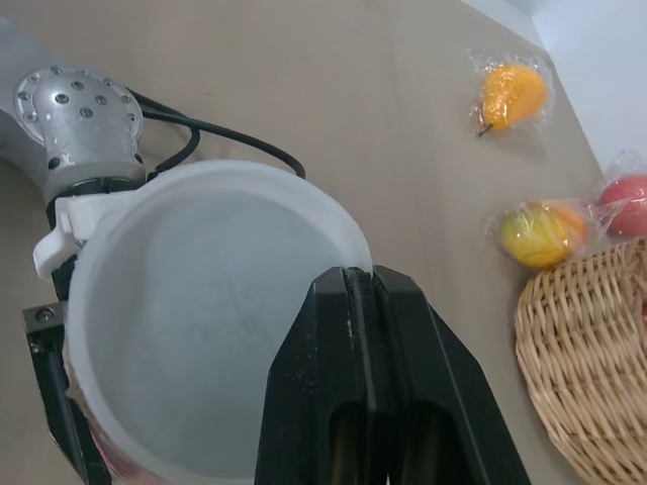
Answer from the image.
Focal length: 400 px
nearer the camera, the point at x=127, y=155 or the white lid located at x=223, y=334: white lid located at x=223, y=334
